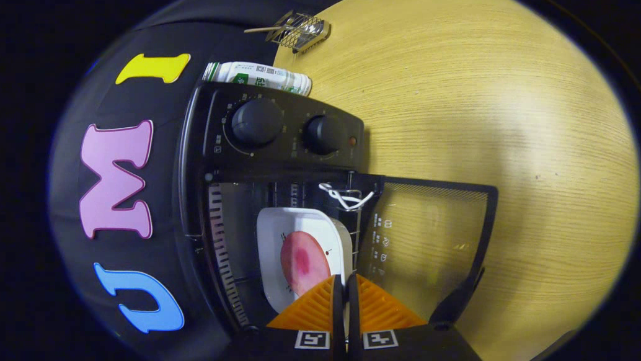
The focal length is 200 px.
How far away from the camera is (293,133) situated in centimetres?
15.2

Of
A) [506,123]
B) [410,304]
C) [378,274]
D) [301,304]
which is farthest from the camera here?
[378,274]

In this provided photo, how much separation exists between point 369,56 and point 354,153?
0.601 ft

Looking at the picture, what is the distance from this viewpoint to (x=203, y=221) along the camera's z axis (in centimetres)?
11.3

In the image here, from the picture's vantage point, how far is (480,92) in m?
0.135

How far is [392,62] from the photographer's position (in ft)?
0.692

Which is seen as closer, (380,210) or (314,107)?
(314,107)

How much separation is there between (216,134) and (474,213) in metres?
0.219

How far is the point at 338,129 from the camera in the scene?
17.0 cm

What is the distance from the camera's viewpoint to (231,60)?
0.586 meters

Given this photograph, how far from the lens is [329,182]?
7.53 inches

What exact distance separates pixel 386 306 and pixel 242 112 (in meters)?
0.157

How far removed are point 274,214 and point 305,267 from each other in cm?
7.4

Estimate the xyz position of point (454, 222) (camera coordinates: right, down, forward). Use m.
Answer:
(0.126, 0.044, 0.160)

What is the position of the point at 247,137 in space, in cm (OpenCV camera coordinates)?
(-4.7, -3.2, 12.1)

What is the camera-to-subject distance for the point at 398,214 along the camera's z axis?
0.689 feet

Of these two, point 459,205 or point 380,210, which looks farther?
point 380,210

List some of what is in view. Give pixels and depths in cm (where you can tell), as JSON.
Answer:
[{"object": "can", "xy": [256, 77], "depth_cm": 27.8}, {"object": "glass door", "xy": [429, 243]}, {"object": "plate", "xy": [299, 243], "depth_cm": 19.6}, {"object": "wood-grain table", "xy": [504, 119], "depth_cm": 12.1}, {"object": "wire-mesh basket", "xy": [299, 30]}, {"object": "open oven", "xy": [268, 169], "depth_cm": 14.1}]
